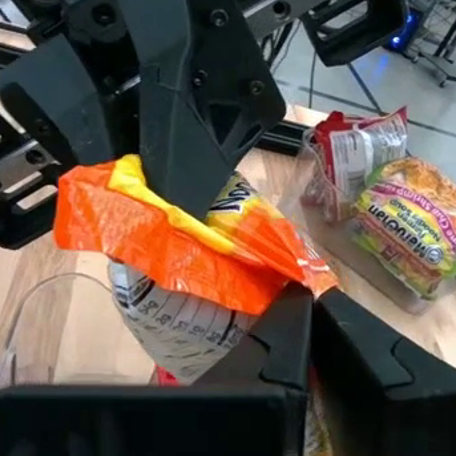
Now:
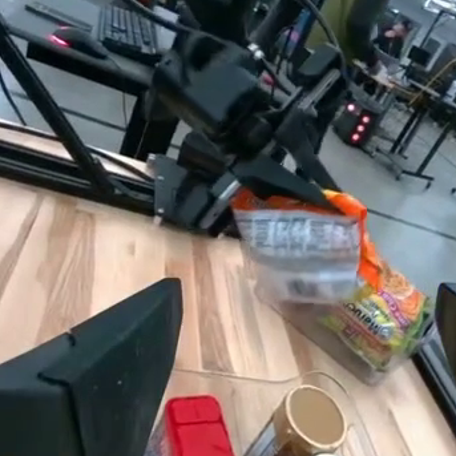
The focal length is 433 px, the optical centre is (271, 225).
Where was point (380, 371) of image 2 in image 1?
[426, 299]
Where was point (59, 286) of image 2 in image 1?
hidden
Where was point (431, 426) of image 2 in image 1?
out of view
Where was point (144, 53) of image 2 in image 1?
out of view
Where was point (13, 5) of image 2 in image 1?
out of view
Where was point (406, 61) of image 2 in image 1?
out of view
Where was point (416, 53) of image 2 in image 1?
out of view
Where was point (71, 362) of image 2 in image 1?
on the gripper
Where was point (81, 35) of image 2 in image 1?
out of view
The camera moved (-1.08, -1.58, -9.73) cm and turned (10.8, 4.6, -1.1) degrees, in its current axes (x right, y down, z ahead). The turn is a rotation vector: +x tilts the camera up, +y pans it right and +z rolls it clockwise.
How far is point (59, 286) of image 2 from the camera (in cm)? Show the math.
In image 1: hidden, so can't triangulate
Estimated depth ~ 50.5 cm
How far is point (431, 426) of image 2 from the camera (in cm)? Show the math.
In image 1: out of view, so can't triangulate
Estimated depth ~ 58.7 cm
